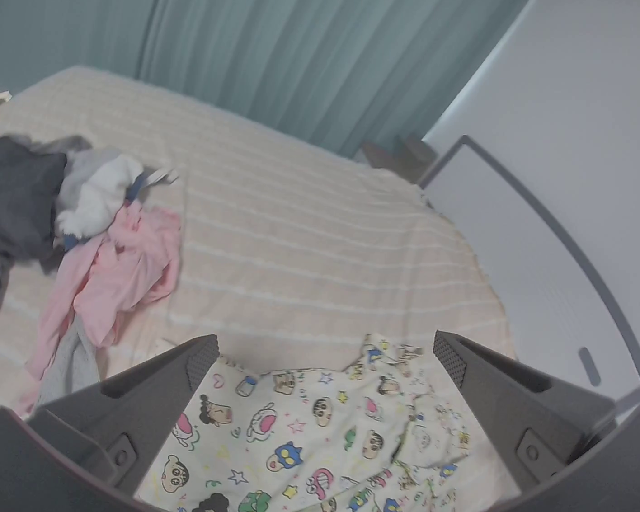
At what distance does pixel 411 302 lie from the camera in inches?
25.51

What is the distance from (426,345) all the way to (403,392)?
0.17 m

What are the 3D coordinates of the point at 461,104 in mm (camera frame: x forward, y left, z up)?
(1132, -895, 925)

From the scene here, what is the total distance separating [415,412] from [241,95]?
1.45 meters

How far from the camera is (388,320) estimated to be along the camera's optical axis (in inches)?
22.87

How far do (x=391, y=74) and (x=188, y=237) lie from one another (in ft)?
4.42

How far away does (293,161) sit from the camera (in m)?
0.87

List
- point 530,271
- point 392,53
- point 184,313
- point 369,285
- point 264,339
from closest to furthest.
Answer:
point 184,313
point 264,339
point 369,285
point 530,271
point 392,53

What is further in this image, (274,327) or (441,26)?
(441,26)

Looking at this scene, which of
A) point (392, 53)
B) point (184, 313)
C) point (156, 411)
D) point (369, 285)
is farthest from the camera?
point (392, 53)

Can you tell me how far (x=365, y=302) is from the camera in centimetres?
58.9

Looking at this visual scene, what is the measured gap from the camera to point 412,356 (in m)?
0.53

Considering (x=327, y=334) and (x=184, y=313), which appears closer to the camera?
(x=184, y=313)

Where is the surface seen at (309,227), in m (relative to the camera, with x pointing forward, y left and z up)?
(0.673, 0.030, 0.082)

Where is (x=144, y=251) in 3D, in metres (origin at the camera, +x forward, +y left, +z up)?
(0.316, 0.273, 0.000)

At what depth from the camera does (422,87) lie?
1.13 m

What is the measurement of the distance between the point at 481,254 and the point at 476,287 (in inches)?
12.04

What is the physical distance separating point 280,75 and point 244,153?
611 millimetres

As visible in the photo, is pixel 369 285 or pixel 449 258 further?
pixel 449 258

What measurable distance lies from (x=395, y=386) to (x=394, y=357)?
6.5cm

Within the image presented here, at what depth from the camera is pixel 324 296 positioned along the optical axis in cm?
54.4

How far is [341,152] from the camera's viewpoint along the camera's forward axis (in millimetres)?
1461

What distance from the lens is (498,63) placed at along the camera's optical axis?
885mm
